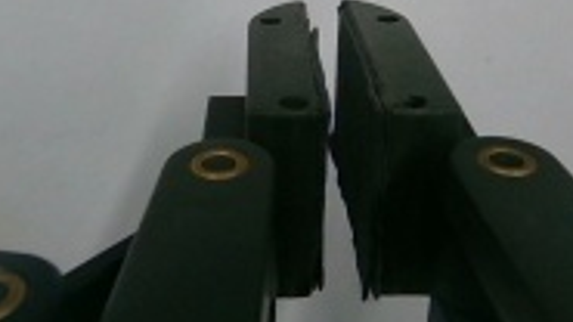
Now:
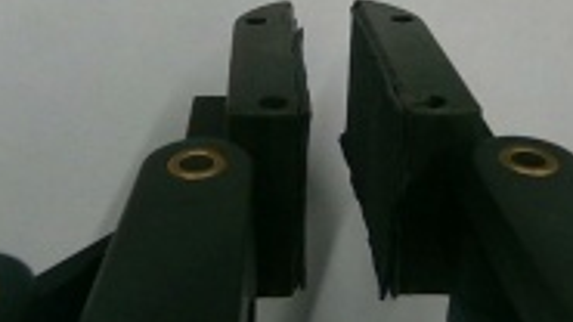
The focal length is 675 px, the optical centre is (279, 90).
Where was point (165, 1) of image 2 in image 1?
out of view
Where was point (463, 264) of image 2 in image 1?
on the gripper
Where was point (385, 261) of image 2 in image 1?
on the gripper
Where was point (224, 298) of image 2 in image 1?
on the gripper
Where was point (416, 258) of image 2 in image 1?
on the gripper
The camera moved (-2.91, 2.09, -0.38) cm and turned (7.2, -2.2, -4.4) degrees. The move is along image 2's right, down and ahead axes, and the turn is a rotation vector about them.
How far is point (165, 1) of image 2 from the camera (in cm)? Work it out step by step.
Match in image 1: out of view, so can't triangulate
Depth ≈ 13.3 cm
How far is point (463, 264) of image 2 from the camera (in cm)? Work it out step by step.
Match in image 1: it moves with the camera, so can't triangulate
Depth ≈ 7.6 cm
